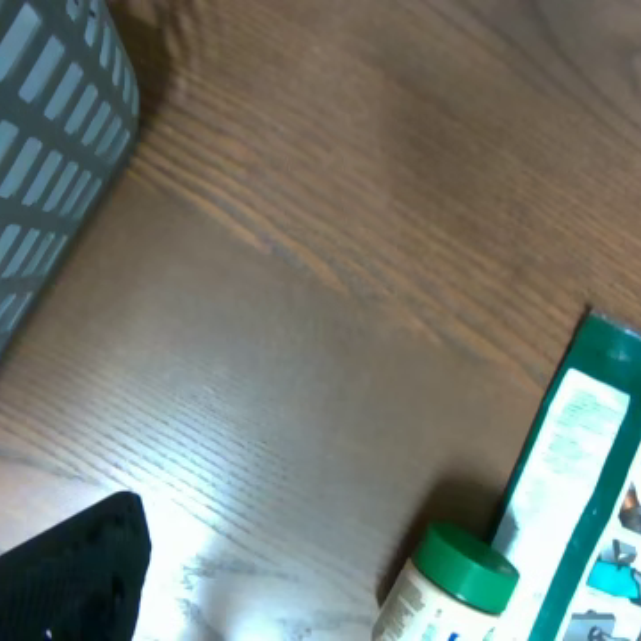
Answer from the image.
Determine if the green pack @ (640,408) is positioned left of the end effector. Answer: No.
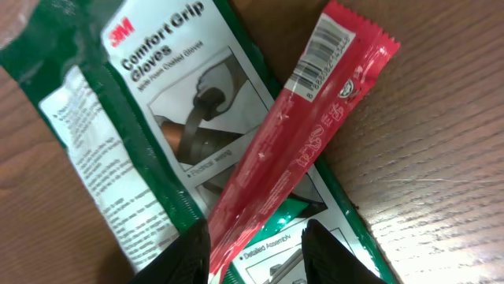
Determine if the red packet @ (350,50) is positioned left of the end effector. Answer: No.
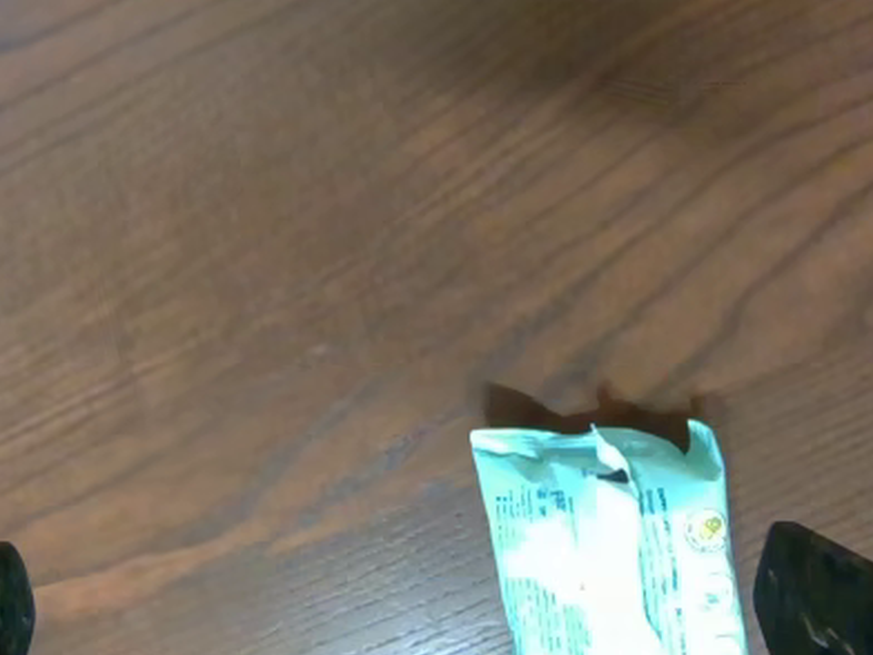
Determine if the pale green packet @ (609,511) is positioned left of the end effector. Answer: No.
